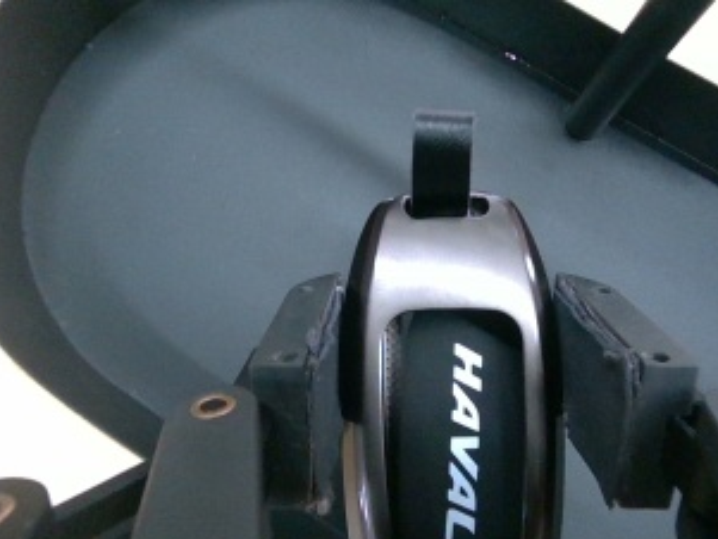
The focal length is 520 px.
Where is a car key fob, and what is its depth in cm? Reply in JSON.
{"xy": [447, 394], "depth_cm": 8.6}
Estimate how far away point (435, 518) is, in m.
0.082
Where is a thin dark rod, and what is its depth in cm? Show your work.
Pixel: (628, 65)
Endpoints: (615, 46), (650, 75)
Apparent size = √((650 − 615)² + (75 − 46)²) = 45 px
Real size ≈ 1.1 cm
Distance from the camera = focal length × real size / apparent size = 520 × 1.1 / 45 = 12.7 cm
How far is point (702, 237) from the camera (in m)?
0.159
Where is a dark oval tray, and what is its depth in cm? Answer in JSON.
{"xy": [175, 203], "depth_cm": 15.7}
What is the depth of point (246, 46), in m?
0.167
